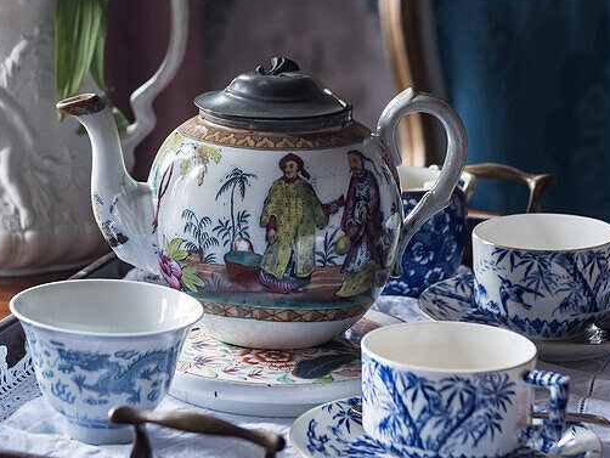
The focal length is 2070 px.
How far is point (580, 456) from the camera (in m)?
1.00
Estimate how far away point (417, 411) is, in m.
0.97
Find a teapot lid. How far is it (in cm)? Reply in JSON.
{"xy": [276, 101], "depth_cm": 115.0}
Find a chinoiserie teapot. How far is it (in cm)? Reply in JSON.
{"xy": [270, 203], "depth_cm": 111.3}
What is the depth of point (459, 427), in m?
0.97
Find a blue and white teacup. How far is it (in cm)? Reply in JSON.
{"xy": [455, 395], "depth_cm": 96.4}
